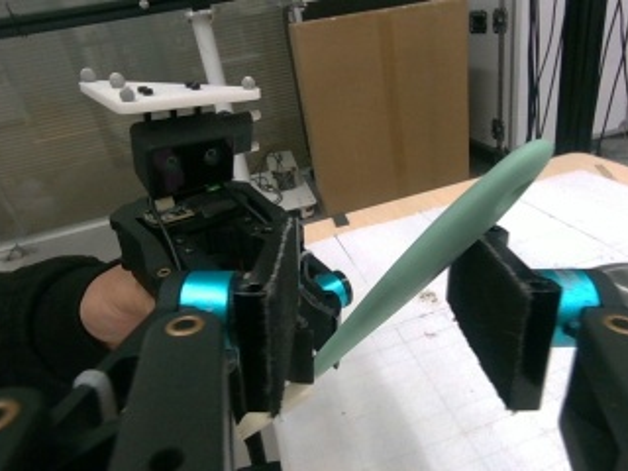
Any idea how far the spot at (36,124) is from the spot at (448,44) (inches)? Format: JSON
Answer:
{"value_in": 81.3}
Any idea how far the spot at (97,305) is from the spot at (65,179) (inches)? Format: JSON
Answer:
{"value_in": 97.6}
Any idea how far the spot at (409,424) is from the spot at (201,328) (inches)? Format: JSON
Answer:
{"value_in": 10.7}
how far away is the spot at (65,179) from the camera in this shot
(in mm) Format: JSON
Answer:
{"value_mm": 2371}
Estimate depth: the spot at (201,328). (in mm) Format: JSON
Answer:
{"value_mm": 68}
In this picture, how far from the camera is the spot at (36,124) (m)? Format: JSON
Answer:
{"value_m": 2.234}
